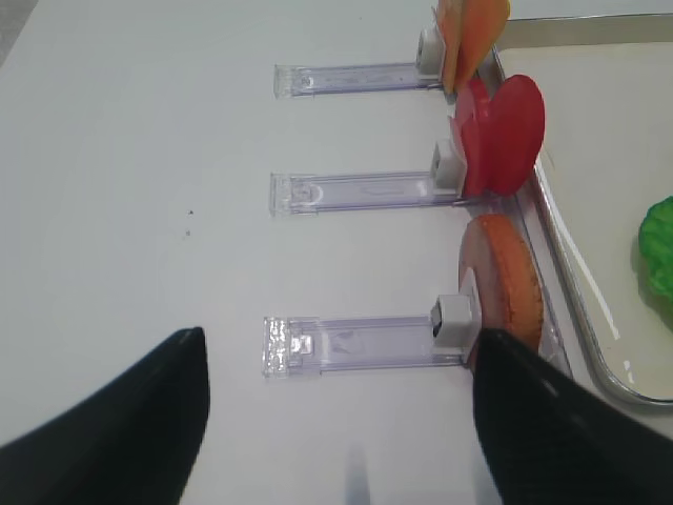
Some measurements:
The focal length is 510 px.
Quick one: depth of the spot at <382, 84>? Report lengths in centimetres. About 48.9 centimeters.
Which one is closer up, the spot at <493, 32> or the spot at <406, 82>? The spot at <493, 32>, it seems.
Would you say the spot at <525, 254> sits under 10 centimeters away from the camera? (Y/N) N.
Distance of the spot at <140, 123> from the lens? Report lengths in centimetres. The spot at <140, 123> sits about 47.9 centimeters away.
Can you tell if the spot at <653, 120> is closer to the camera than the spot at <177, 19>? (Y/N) Y.
